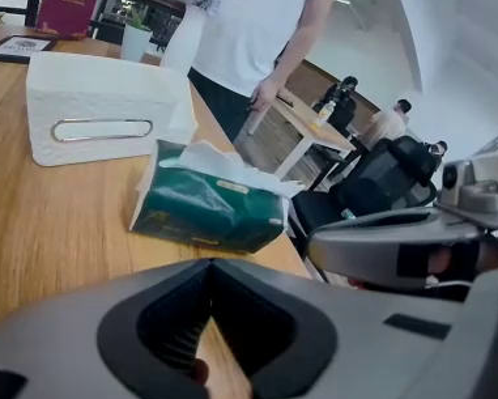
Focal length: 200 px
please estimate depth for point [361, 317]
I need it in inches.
Depth: 2.2 in.

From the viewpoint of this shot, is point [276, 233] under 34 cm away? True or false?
True

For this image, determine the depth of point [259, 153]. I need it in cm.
I'd estimate 231.0 cm.

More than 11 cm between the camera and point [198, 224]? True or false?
True

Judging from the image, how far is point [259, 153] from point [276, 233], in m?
They're about 2.161 m apart.

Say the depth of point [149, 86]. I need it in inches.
Close to 8.1 in.

